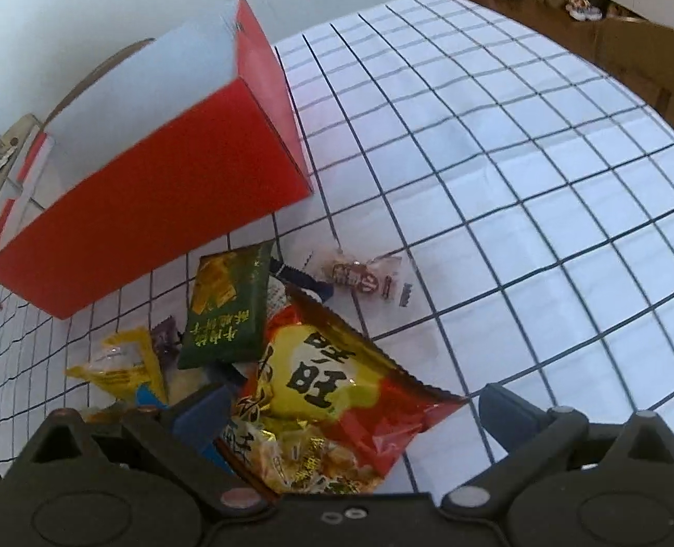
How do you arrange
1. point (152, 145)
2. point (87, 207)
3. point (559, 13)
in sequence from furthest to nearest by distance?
point (559, 13), point (87, 207), point (152, 145)

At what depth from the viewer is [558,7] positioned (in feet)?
5.221

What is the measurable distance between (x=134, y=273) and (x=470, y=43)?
37.6 centimetres

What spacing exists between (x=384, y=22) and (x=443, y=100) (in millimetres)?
196

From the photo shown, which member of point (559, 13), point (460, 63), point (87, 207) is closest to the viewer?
point (87, 207)

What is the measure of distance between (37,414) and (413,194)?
0.381m

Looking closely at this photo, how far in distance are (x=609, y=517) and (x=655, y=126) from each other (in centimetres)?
30.6

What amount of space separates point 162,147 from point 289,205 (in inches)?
4.10

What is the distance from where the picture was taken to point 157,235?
0.262 m

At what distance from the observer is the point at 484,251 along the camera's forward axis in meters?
0.208

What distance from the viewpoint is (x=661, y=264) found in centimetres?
16.5

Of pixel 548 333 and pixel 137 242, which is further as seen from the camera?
pixel 137 242

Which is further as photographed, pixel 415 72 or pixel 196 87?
pixel 196 87

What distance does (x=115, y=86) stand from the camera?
1.104 feet

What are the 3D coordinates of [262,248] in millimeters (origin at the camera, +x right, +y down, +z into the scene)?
(-44, -15, 226)

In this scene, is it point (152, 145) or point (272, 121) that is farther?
point (272, 121)

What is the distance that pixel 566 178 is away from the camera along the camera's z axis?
21.4 cm

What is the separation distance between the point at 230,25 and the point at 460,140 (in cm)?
25.8

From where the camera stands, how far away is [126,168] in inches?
7.92

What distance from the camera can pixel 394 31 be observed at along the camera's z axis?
0.370 meters

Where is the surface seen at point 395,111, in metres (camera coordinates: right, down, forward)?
(0.046, -0.132, 0.294)

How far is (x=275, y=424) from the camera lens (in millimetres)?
141

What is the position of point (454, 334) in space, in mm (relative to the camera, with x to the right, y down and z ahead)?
(60, 31, 191)
